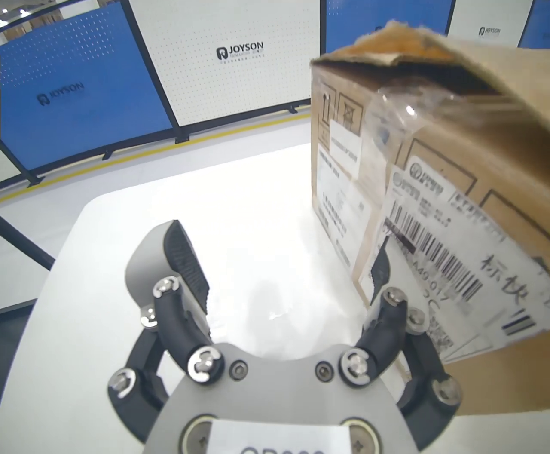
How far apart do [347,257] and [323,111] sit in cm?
13.4

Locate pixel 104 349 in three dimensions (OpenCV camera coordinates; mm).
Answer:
(-168, 117, 184)

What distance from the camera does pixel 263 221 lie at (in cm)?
27.6

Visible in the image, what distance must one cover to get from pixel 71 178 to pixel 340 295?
252.3 cm

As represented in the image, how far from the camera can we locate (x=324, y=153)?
19.2 cm

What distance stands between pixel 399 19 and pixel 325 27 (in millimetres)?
770

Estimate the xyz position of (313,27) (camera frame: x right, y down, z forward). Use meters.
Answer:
(0.280, -1.731, 1.684)

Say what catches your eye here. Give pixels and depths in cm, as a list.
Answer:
- box (429, 181): 8.5 cm

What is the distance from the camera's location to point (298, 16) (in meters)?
1.600

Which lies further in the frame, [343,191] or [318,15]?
[318,15]

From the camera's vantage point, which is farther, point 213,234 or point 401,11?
point 401,11

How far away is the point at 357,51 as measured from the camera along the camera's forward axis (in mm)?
112

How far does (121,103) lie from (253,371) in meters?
2.364

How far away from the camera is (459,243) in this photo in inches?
3.06

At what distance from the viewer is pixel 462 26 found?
73.31 inches

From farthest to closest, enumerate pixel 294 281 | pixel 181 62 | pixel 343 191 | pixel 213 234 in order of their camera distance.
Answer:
1. pixel 181 62
2. pixel 213 234
3. pixel 294 281
4. pixel 343 191

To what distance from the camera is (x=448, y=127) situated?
0.075m

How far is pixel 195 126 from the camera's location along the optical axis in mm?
1975
